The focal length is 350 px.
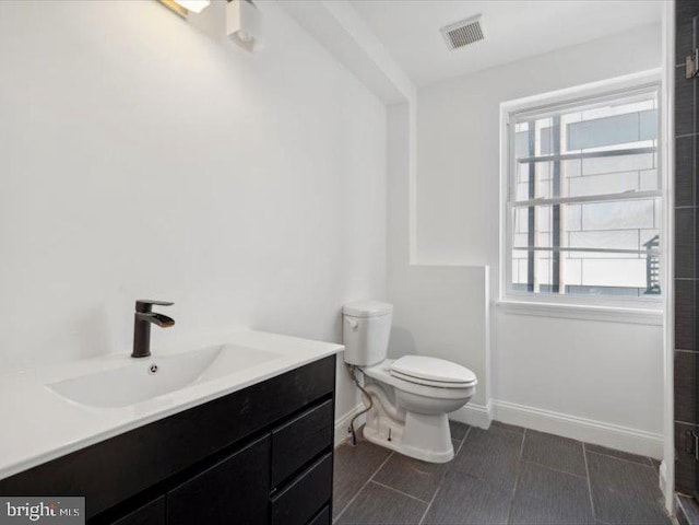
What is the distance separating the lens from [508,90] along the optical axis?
2.45 m

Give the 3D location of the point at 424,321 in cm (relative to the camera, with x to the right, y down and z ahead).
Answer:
(54, 42, 255)

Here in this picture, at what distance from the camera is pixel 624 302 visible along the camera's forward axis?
2146mm

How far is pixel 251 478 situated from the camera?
91 centimetres

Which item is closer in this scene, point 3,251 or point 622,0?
point 3,251

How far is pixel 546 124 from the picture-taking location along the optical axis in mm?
2451

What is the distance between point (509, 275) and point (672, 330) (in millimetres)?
1021

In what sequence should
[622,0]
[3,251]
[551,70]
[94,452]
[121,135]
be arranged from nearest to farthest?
[94,452]
[3,251]
[121,135]
[622,0]
[551,70]

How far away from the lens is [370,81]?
2.38 metres

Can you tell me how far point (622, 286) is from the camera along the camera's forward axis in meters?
2.18

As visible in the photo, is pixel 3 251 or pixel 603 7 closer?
pixel 3 251

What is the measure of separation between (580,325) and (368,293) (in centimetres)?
135

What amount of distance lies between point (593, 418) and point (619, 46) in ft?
7.39

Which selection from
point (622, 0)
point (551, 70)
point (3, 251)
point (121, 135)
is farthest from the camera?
point (551, 70)

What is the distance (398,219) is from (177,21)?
5.87 feet

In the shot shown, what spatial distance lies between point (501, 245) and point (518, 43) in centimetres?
129

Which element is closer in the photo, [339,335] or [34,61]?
[34,61]

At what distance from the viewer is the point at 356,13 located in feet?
6.49

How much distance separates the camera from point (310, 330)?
1.93 metres

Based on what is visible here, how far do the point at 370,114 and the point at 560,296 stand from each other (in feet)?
5.91

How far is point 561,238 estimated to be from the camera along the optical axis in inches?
93.1

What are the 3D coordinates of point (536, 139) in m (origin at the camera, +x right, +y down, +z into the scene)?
(1.31, -0.86, 2.47)

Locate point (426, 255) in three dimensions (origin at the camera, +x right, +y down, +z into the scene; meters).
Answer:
(0.59, -0.05, 2.72)
